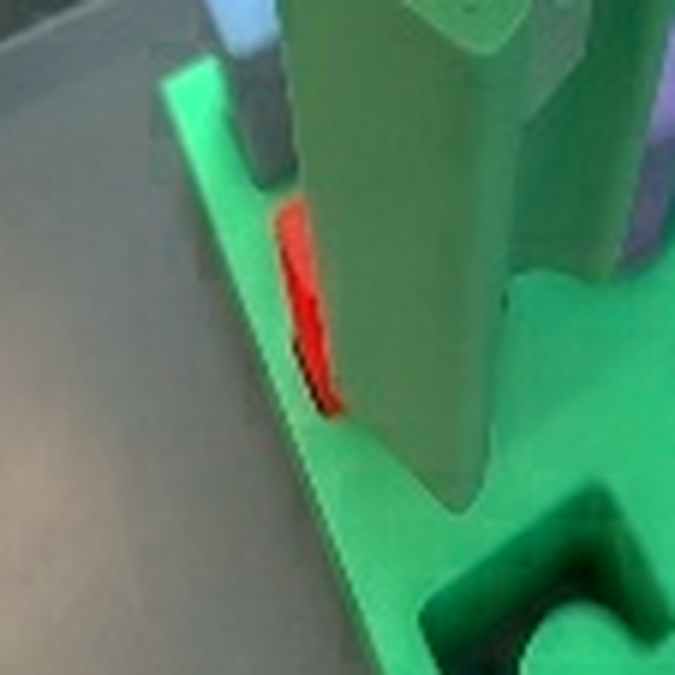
<question>What's farther from the viewpoint: pixel [110, 588] or pixel [480, 486]?</question>
<answer>pixel [110, 588]</answer>
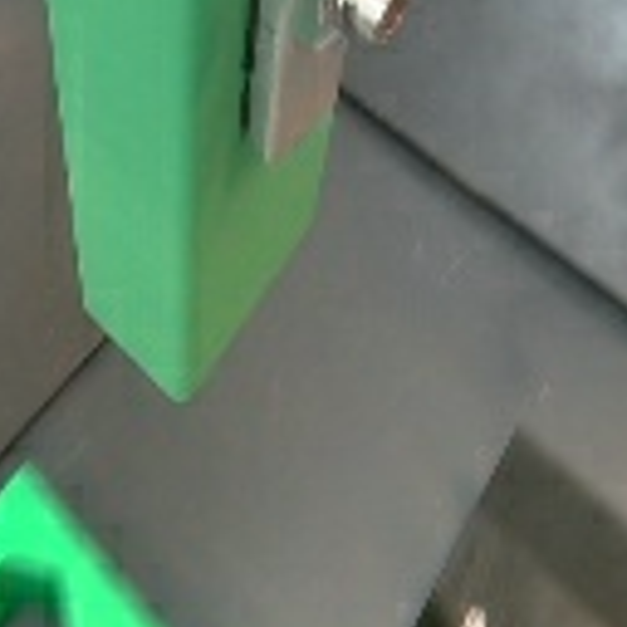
<question>What's farther from the viewpoint: pixel [291, 164] or pixel [521, 75]?</question>
<answer>pixel [521, 75]</answer>
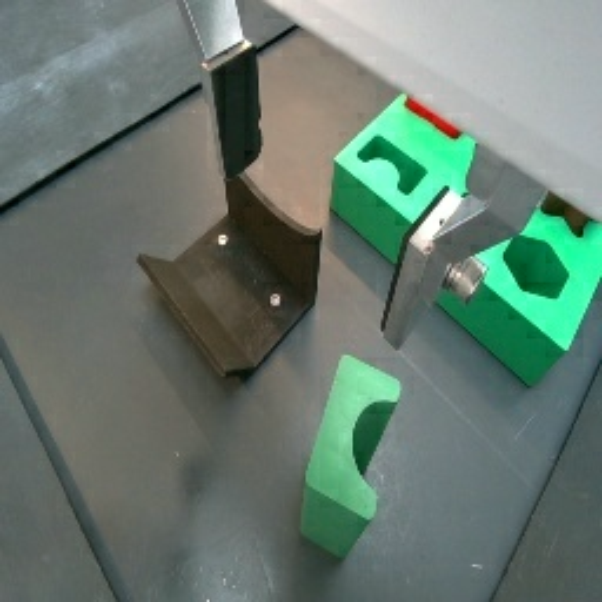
<question>What's farther from the viewpoint: pixel [544, 534] or pixel [262, 189]?</question>
<answer>pixel [262, 189]</answer>
